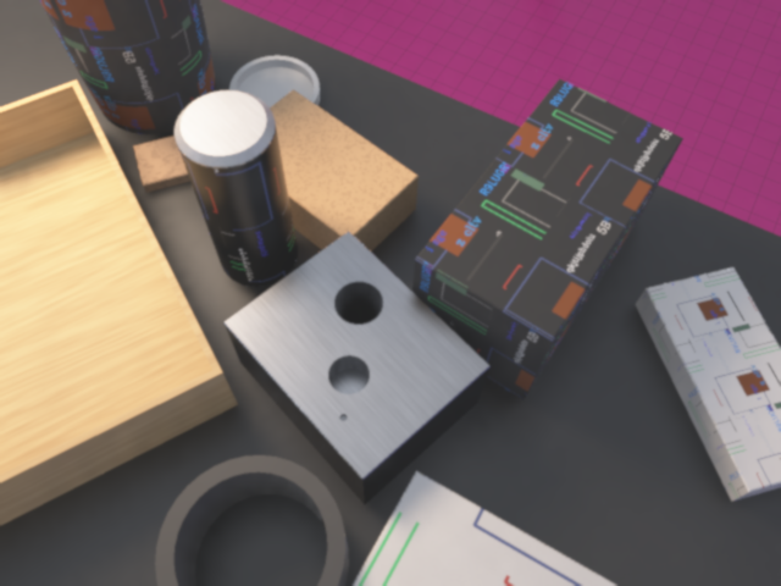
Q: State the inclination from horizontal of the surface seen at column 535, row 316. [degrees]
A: About 0 degrees
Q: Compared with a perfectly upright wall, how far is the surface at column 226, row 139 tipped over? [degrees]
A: About 90 degrees
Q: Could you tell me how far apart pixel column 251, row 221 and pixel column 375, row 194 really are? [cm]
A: About 9.5 cm
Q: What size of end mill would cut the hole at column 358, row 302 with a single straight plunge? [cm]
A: About 2.8 cm
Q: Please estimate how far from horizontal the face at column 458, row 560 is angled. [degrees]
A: About 0 degrees
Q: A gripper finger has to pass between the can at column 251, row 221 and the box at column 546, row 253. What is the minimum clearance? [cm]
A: About 8.9 cm
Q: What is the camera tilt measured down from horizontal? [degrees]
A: About 61 degrees
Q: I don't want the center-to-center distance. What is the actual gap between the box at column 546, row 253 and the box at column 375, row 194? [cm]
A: About 4.9 cm
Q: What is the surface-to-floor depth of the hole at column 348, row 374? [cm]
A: About 1.9 cm
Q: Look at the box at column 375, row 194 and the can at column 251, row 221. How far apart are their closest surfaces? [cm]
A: About 0.6 cm
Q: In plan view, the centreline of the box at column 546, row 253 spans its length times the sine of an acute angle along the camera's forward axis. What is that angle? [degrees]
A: About 55 degrees
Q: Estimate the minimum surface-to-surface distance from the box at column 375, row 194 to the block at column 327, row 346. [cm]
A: About 0.5 cm
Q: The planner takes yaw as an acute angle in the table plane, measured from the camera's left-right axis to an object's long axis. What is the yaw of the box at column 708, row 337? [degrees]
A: About 75 degrees
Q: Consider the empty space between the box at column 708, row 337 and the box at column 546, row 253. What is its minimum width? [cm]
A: About 2.8 cm
